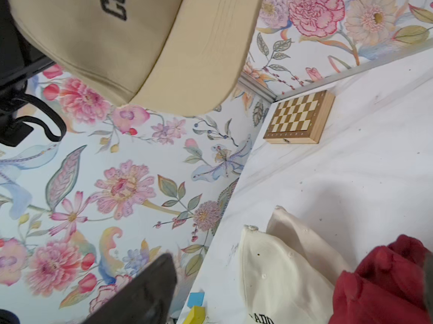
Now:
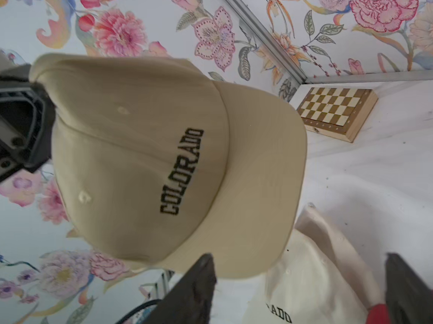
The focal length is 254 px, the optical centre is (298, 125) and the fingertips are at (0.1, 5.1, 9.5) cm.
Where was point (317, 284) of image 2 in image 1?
[289, 279]
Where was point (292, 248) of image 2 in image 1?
[262, 251]
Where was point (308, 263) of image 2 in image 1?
[279, 262]
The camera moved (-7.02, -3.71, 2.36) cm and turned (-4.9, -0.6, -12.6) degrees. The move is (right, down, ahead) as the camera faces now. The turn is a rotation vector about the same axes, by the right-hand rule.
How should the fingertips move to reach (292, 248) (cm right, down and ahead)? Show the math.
Match in image 1: (262, 251)
Lens distortion: small
Corrected for the turn = (262, 251) rotated by (4.9, 0.6, 12.6) degrees = (243, 215)
Parallax in x = 243 - 292 = -49 px
Pixels from centre = 243 - 298 = -55 px
Depth = (focal length * move right - pixels from centre * move ahead) / parallax = (254 * (-7.02) - (-55) * 2.36) / (-49) = (-1783.08 - (-129.8)) / (-49) = -1653.28 / (-49) = 33.7 cm
Right of the camera: about -0.9 cm
Down from the camera: about 15.3 cm
From the fingertips = (right, down, depth) - fingertips = (-0.9, 15.3, 33.7) - (0.1, 5.1, 9.5) = (-1.0, 10.2, 24.2) cm
Between the fingers? no
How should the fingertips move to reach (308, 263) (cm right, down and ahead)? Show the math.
Match in image 1: (279, 262)
Lens distortion: small
Corrected for the turn = (279, 262) rotated by (4.9, 0.6, 12.6) degrees = (256, 228)
Parallax in x = 256 - 308 = -52 px
Pixels from centre = 256 - 298 = -42 px
Depth = (focal length * move right - pixels from centre * move ahead) / parallax = (254 * (-7.02) - (-42) * 2.36) / (-52) = (-1783.08 - (-99.12)) / (-52) = -1683.96 / (-52) = 32.4 cm
Right of the camera: about 1.2 cm
Down from the camera: about 16.5 cm
From the fingertips = (right, down, depth) - fingertips = (1.2, 16.5, 32.4) - (0.1, 5.1, 9.5) = (1.1, 11.4, 22.9) cm
Between the fingers? no
